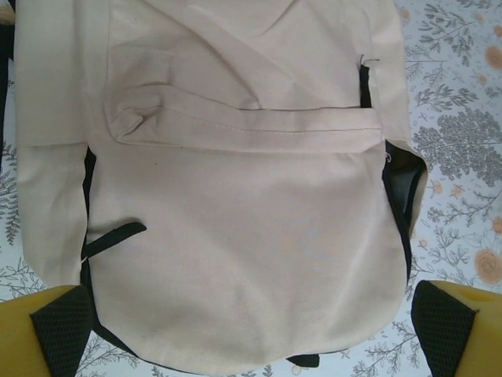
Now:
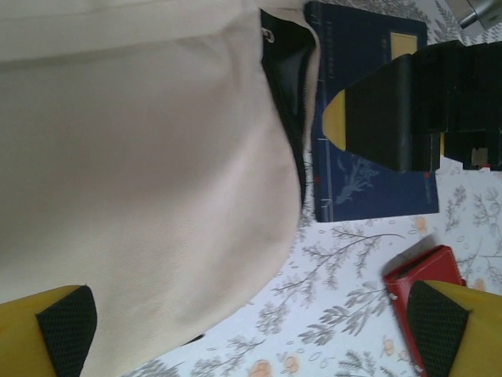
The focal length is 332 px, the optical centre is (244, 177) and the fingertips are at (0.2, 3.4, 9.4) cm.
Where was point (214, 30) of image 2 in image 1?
[359, 151]
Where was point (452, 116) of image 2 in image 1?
out of view
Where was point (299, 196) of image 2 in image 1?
[406, 272]
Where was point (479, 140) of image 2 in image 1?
out of view
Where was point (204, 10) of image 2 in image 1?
[356, 138]
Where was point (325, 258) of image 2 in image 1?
[410, 336]
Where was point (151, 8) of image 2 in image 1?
[329, 134]
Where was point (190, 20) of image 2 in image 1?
[347, 143]
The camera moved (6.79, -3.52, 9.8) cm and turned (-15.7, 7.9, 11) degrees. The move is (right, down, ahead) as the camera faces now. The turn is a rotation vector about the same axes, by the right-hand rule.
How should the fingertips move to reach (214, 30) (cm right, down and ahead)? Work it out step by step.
Same point in image 1: (359, 151)
Lens distortion: small
With the camera's turn undone = (359, 151) rotated by (15.7, -7.9, -11) degrees = (300, 40)
Parallax in x = 300 - 214 = 86 px
Pixels from centre = 300 - 244 = 56 px
Depth = (focal length × move right - pixels from centre × move ahead) / parallax = (332 × 6.79 - 56 × 9.8) / 86 = (2254.28 - 548.8) / 86 = 1705.48 / 86 = 19.8 cm
Right of the camera = (x - centre x) × depth / focal length = (214 - 244) × 19.8 / 332 = -1.8 cm
Down from the camera = (y - centre y) × depth / focal length = (30 - 177) × 19.8 / 332 = -8.8 cm
Offset = (right, down, depth) - fingertips = (-1.8, -8.8, 19.8) - (0.2, 3.4, 9.4) = (-2.0, -12.2, 10.4) cm
Would the fingertips close on that exact spot? no
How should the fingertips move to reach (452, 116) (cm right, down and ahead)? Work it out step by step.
Same point in image 1: out of view, so can't triangulate
Depth by eye ≈ 16.2 cm
Right of the camera ≈ 10.3 cm
Down from the camera ≈ -3.0 cm
Offset = (right, down, depth) - fingertips = (10.3, -3.0, 16.2) - (0.2, 3.4, 9.4) = (10.1, -6.4, 6.8) cm
Would the fingertips close on that exact spot? no
